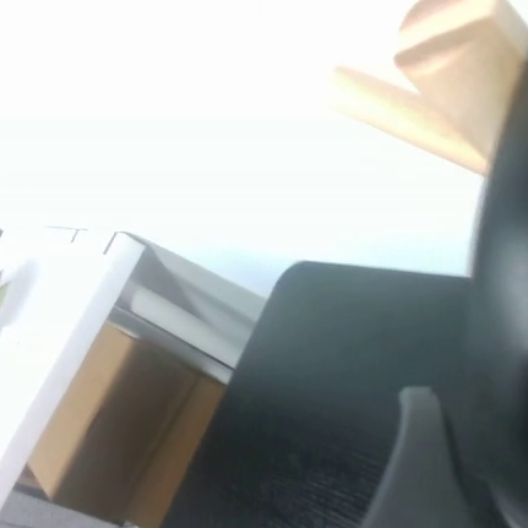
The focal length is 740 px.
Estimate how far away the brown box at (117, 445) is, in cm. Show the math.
Actual size ≈ 43.7 cm
Edge pixels: (84, 511), (164, 352)
Size in the image = √((164 − 84)² + (511 − 352)²) = 178 px
Depth = focal length × actual size / size in the image = 740 × 43.7 / 178 = 181.7 cm
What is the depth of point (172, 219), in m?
0.997
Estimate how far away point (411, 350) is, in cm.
61.7
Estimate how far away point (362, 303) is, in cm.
70.3
